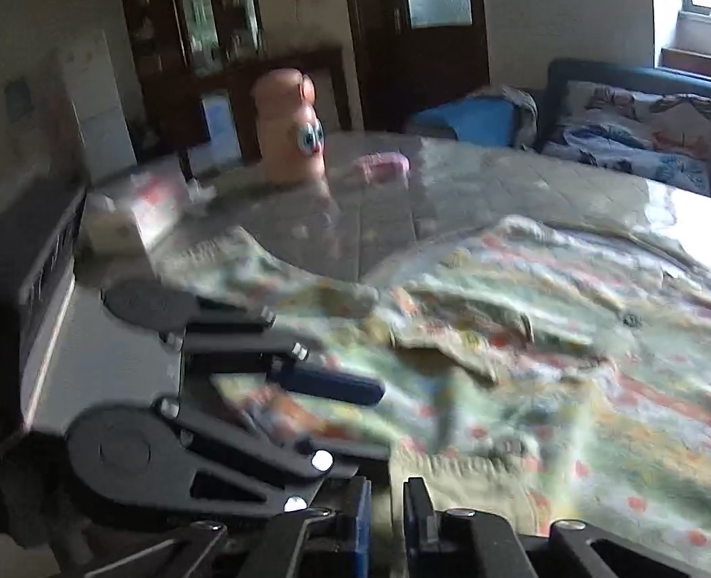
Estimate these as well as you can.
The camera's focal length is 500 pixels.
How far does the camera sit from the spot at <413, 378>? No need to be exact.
0.29 m

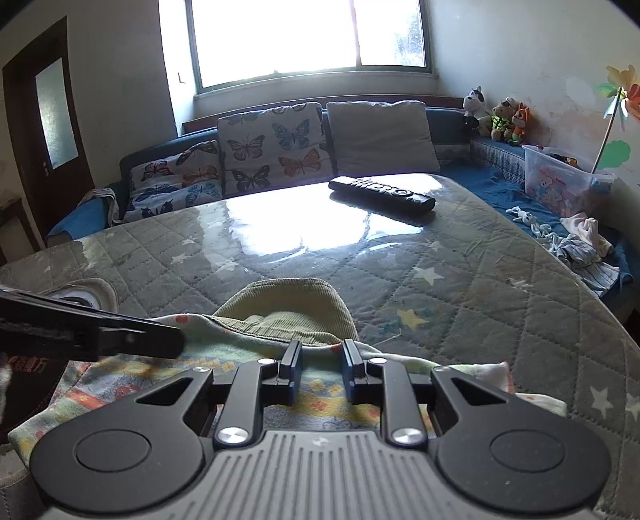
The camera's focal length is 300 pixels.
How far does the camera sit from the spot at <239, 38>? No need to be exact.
1.79 m

